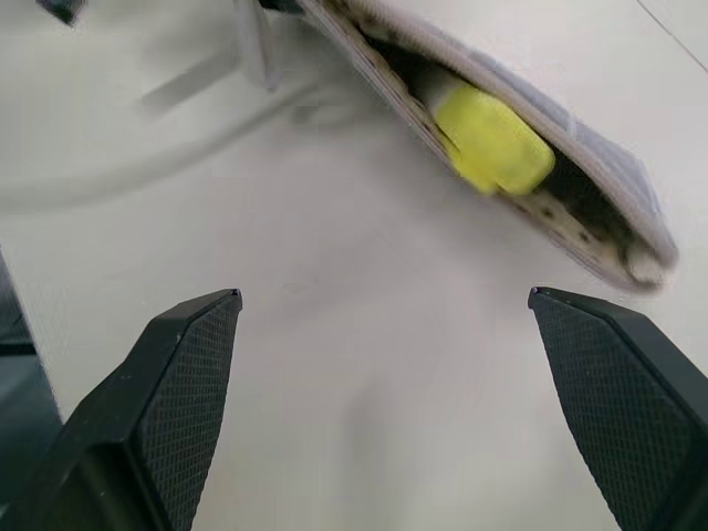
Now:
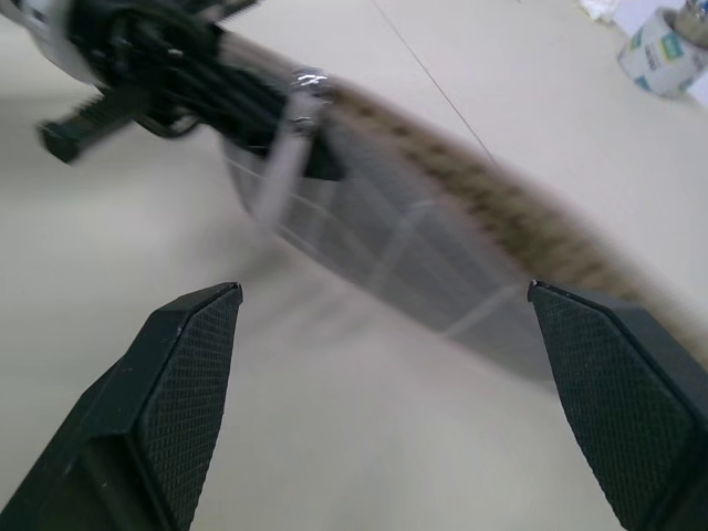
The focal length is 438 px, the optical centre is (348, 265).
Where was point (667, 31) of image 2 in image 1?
out of view
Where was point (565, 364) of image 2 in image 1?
on the gripper
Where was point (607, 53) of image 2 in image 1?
out of view
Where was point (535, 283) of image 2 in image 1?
on the gripper
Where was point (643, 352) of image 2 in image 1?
on the gripper
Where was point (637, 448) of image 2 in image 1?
on the gripper
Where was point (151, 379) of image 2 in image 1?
on the gripper
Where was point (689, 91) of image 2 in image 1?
out of view
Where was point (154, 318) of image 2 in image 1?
on the gripper
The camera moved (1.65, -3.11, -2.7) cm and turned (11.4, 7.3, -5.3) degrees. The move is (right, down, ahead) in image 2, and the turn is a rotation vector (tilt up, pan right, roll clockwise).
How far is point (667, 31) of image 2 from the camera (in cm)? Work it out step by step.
Same point in image 1: out of view, so can't triangulate
Depth ≈ 49.3 cm
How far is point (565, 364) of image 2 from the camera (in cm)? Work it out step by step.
Same point in image 1: it moves with the camera, so can't triangulate
Depth ≈ 8.6 cm
